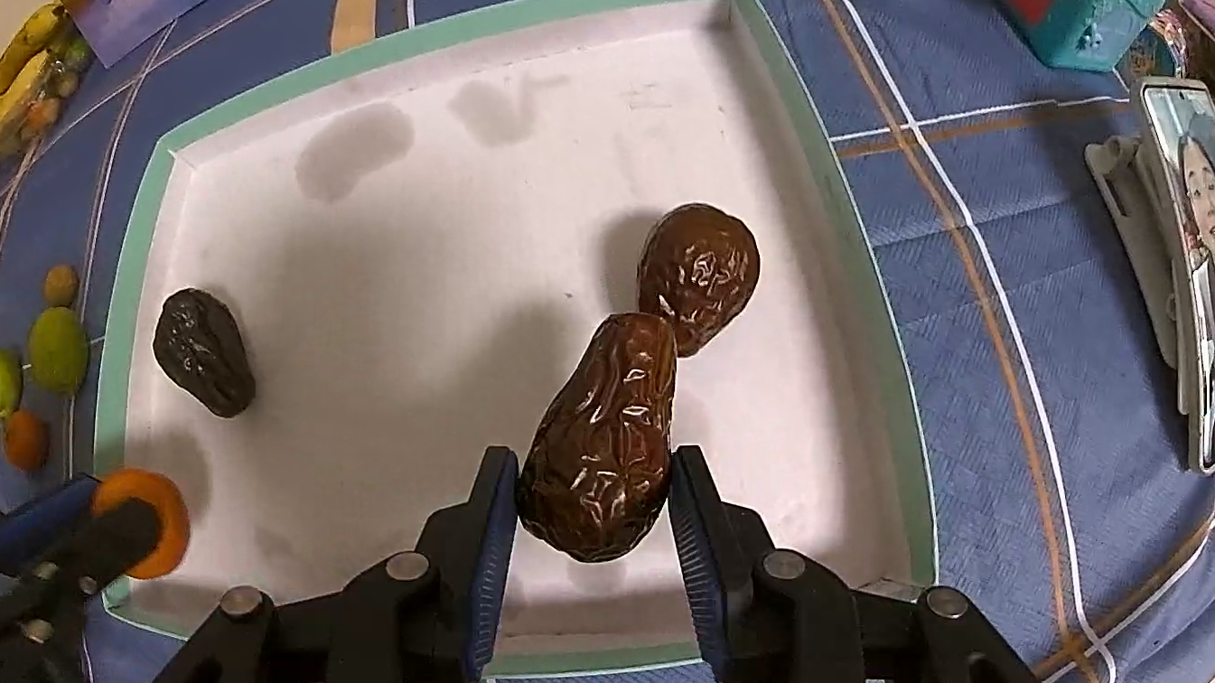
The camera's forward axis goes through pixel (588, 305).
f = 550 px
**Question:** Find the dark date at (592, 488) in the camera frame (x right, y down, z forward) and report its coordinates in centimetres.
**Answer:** (0.1, 3.3, 10.3)

